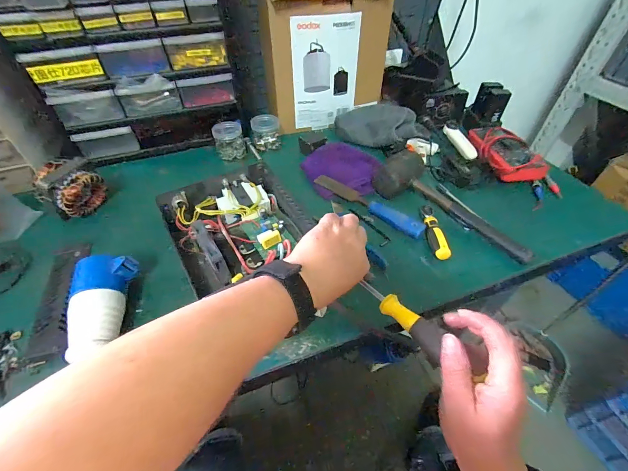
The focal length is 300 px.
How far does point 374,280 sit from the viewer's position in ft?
1.477

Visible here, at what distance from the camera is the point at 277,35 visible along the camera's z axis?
60.6cm

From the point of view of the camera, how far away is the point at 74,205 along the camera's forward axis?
0.519 m

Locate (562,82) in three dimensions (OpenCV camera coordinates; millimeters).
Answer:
(1037, -640, 1244)

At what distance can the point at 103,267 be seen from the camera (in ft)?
1.322

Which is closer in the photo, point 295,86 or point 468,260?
point 468,260

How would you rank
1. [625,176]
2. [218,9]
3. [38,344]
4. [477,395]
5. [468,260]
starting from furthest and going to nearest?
[625,176]
[218,9]
[468,260]
[38,344]
[477,395]

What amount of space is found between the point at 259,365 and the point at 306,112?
591 millimetres

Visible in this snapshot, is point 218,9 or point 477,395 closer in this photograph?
point 477,395

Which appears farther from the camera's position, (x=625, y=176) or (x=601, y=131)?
(x=601, y=131)

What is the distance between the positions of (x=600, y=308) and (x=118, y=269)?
169.0cm

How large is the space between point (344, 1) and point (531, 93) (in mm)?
1306

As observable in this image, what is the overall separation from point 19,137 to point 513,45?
76.10 inches

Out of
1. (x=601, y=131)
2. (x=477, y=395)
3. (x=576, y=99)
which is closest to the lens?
(x=477, y=395)

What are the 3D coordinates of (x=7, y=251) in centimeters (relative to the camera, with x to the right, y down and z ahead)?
(-49.5, 2.6, 48.1)

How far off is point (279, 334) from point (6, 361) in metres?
0.385

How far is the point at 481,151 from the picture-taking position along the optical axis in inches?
25.44

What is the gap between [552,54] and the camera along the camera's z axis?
1294mm

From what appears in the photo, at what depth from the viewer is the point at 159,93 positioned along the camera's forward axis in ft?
2.022

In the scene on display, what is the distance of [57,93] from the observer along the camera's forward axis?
548mm

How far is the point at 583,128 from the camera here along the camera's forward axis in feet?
5.012

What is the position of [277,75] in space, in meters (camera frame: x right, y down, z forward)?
(-0.081, -0.357, 0.665)

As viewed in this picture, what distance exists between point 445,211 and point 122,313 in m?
0.535
